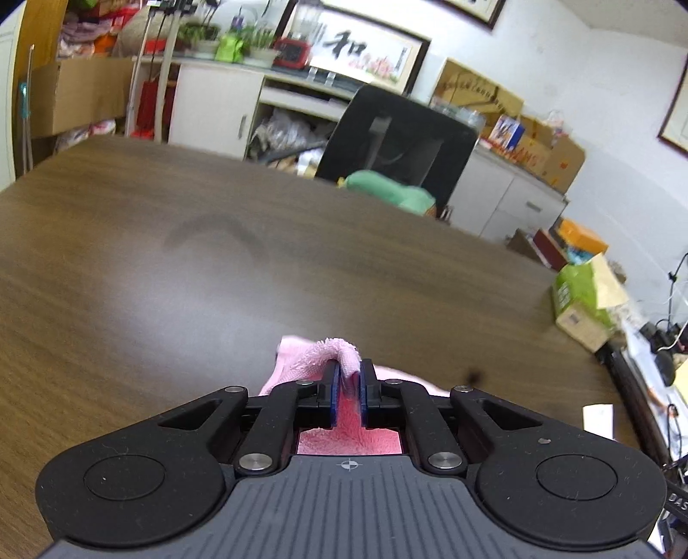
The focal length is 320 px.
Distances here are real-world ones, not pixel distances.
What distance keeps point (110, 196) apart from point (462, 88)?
1906 millimetres

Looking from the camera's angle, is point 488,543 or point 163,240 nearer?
point 488,543

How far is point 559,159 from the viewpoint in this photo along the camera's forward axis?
1.31 m

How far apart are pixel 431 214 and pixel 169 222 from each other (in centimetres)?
74.8

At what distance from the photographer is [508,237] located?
157.8cm

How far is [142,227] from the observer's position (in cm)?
25.7

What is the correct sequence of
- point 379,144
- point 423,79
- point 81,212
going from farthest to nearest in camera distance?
point 423,79 > point 379,144 > point 81,212

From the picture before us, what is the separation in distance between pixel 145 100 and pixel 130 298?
1589 millimetres

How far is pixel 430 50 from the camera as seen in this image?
144.0 cm

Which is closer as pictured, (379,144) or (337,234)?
(337,234)

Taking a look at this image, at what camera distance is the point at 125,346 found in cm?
17.1

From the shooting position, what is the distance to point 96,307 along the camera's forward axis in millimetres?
180

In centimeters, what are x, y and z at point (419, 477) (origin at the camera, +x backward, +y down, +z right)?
(-5.4, 3.6, 1.3)

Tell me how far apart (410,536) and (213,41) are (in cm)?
176.2

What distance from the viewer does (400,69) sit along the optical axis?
4.957ft

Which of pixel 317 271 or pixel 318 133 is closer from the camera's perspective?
pixel 317 271

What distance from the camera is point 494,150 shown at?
1372 millimetres

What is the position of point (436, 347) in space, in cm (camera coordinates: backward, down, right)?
(-27.9, 5.0, 7.6)

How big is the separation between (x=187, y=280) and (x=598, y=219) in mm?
1672

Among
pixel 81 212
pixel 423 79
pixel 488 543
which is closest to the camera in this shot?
pixel 488 543

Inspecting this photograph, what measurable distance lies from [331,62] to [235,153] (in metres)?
0.81

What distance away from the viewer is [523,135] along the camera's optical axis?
1.45 m

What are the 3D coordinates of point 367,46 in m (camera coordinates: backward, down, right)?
(-1.435, -1.386, 0.088)
